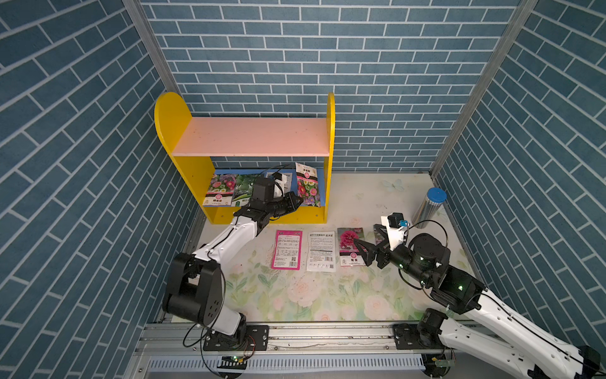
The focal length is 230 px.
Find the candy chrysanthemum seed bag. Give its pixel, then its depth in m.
(220, 192), 0.961 m
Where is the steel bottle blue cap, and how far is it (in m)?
(424, 213), 0.947 m
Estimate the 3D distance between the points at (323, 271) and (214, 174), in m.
0.624
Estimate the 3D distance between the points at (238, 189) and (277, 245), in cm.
28.6
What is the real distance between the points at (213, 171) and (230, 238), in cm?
60.0
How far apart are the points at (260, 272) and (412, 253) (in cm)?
59.2
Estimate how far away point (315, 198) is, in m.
0.914
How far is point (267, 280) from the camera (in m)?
0.876
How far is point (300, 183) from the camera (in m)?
0.892
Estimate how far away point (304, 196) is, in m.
0.884
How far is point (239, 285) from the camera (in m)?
0.863
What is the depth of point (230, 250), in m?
0.524
